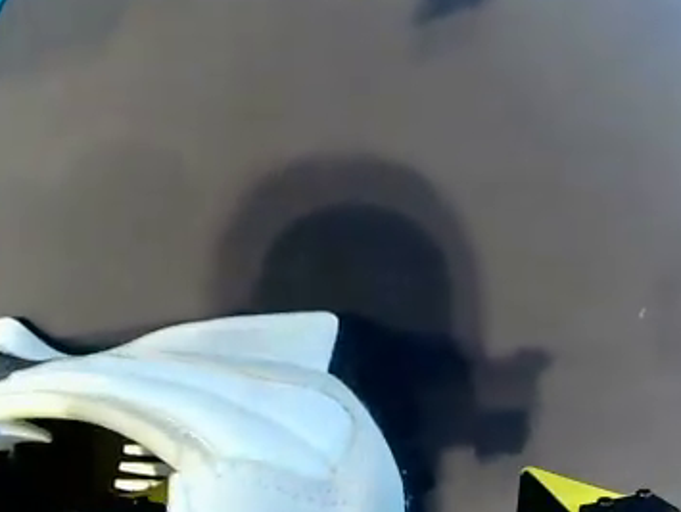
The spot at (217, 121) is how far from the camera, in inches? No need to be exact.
approximately 6 in
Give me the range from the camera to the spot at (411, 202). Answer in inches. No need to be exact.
approximately 6 in
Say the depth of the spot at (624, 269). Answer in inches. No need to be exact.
approximately 6 in
